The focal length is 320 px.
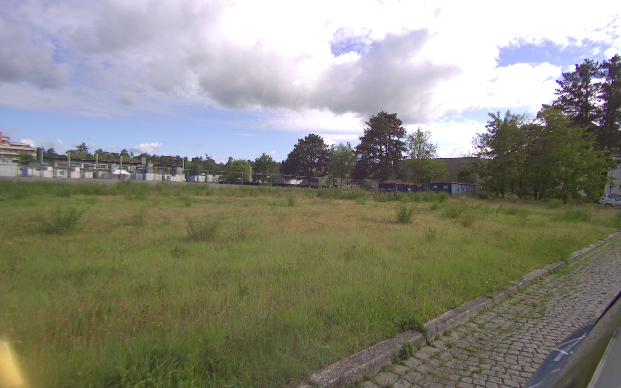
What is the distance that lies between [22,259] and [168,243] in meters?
2.35

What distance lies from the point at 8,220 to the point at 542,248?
44.2 feet

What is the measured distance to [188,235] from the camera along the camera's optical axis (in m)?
7.44

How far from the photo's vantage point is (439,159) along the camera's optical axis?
72305 millimetres

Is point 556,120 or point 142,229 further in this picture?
point 556,120

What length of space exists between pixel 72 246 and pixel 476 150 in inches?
1727

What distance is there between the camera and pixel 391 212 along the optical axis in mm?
15543

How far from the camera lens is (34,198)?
14311 millimetres

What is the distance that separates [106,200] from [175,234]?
10.8 metres

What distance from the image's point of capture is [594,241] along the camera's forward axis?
962 centimetres

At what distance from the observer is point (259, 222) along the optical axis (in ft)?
35.1

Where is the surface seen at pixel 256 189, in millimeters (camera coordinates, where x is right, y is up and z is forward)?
(-4455, 64, 28988)

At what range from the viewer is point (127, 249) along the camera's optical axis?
6.18 m

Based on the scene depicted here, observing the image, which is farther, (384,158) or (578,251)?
(384,158)

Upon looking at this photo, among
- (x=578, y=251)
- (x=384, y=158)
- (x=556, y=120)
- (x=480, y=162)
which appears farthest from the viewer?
(x=384, y=158)

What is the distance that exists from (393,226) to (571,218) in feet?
31.4

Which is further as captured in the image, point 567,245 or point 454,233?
point 454,233

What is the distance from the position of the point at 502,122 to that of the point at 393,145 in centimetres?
3868

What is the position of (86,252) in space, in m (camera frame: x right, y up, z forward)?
(-3.95, -1.07, 5.76)

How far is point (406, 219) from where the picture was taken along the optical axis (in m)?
12.5

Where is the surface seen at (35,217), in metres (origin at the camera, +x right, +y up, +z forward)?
(-7.73, -0.75, 9.16)

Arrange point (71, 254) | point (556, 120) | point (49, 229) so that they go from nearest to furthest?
point (71, 254) < point (49, 229) < point (556, 120)

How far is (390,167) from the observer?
74.6 m
